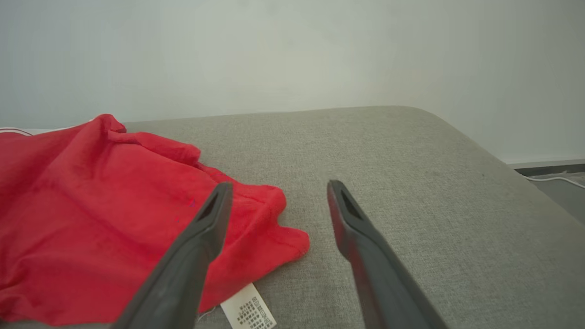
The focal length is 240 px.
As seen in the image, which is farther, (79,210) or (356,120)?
(356,120)

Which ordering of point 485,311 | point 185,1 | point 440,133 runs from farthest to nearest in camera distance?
point 185,1 > point 440,133 > point 485,311

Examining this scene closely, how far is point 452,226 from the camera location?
207mm

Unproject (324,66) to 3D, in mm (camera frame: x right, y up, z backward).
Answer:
(73, 220, -554)

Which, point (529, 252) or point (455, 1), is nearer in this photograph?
point (529, 252)

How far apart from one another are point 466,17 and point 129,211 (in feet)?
2.224

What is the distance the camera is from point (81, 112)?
569 millimetres

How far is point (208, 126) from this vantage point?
38.1 centimetres

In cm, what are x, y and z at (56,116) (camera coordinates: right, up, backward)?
(-58.2, 12.0, -56.7)

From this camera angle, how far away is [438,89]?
58.2 cm

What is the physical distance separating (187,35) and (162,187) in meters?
0.433

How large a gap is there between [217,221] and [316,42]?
1.741ft

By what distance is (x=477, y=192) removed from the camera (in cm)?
24.5

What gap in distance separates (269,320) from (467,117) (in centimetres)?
69.4

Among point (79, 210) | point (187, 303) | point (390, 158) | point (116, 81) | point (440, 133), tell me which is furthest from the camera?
point (116, 81)

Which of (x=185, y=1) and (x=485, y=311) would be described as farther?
(x=185, y=1)

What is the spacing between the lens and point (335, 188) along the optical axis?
0.102m

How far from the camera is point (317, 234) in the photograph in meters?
0.201

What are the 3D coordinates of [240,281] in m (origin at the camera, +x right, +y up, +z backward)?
(-0.035, -0.078, -0.152)

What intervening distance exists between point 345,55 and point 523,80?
42.9 cm

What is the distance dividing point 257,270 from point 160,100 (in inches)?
21.88

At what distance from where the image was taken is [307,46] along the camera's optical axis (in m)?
0.531

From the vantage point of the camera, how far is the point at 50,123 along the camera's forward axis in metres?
0.574
